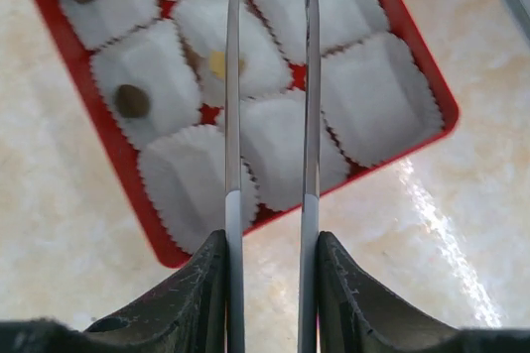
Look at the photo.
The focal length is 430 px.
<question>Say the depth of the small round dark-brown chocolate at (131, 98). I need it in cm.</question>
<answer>~31 cm</answer>
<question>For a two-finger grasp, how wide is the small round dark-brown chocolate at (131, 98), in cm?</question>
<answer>~2 cm</answer>
